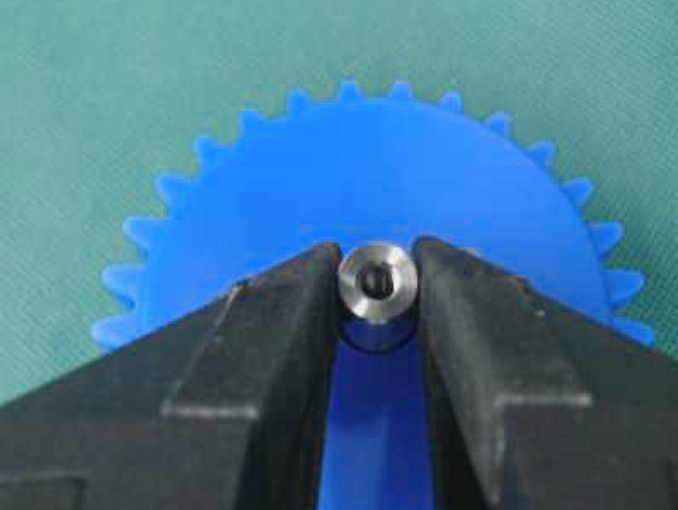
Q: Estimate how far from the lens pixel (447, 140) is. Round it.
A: 18 cm
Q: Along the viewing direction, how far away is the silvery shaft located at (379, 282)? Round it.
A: 16 cm
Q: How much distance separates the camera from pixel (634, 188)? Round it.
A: 20 cm
